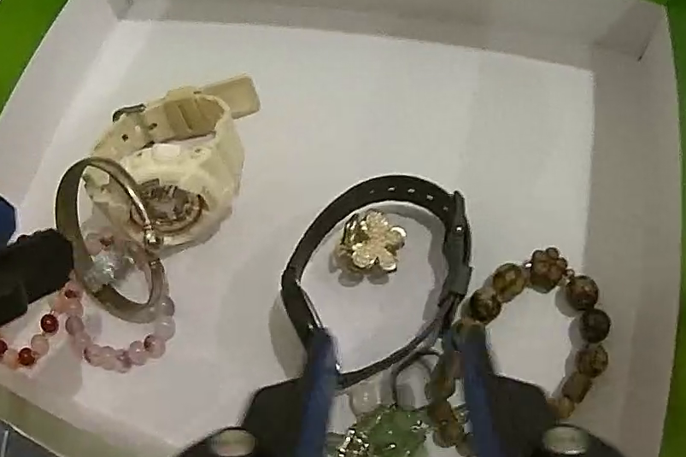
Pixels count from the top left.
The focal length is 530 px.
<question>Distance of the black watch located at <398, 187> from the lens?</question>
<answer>Maybe 175 millimeters.</answer>
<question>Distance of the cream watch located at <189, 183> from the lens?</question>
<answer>Maybe 166 millimeters.</answer>
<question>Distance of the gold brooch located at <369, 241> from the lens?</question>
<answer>Maybe 175 millimeters.</answer>
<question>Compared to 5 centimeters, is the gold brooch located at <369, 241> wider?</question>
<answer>No.</answer>
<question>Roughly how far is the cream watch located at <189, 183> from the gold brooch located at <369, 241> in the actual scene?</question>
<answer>Best guess: 64 millimeters.</answer>
